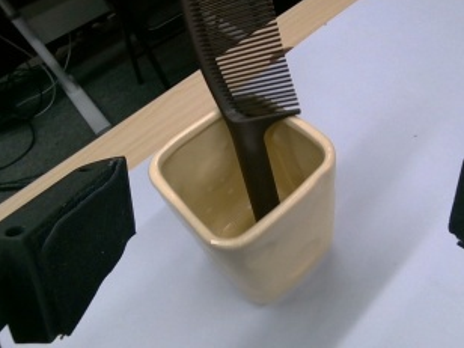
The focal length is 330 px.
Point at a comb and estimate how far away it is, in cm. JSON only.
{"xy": [229, 12], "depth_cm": 16.7}
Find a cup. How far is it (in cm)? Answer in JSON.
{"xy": [264, 252], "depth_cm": 16.1}
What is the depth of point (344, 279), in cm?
23.5
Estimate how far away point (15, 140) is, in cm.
137.8
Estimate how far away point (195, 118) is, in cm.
38.5
